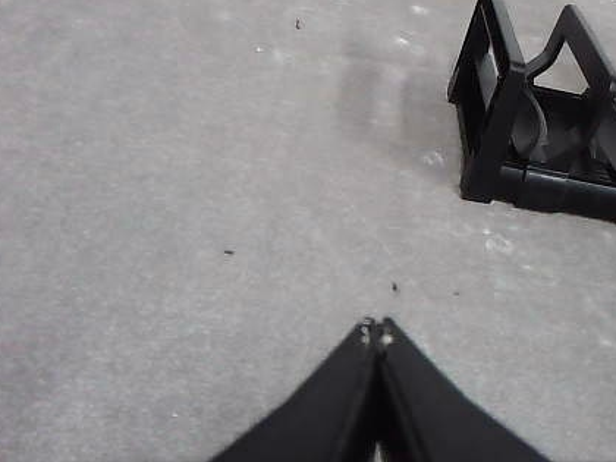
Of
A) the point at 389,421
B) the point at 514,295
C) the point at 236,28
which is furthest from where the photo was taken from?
the point at 236,28

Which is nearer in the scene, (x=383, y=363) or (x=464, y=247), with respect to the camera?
(x=383, y=363)

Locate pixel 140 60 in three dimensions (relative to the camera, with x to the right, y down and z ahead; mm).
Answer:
(-97, -100, 398)

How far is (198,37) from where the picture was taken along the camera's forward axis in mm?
433

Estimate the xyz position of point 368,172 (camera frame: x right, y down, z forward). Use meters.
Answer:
(0.032, -0.031, 0.350)

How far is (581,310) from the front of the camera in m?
0.294

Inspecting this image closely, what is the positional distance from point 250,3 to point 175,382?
0.331 meters

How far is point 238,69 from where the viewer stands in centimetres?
41.0

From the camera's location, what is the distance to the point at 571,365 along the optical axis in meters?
0.268

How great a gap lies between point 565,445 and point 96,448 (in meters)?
0.160

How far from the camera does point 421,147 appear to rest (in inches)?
14.85

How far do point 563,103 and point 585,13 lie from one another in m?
0.248

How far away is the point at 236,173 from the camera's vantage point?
13.05 inches

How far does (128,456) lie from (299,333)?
7.5 centimetres

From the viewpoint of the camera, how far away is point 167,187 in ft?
1.039

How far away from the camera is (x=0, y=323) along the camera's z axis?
247 millimetres

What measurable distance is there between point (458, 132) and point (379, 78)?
0.230ft

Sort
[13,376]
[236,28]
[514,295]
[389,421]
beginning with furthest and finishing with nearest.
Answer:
[236,28] → [514,295] → [13,376] → [389,421]

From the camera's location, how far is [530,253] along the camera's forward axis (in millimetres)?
319

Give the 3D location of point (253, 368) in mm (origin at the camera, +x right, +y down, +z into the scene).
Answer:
(-20, 50, 247)

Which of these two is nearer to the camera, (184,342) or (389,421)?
(389,421)

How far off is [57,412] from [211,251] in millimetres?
90
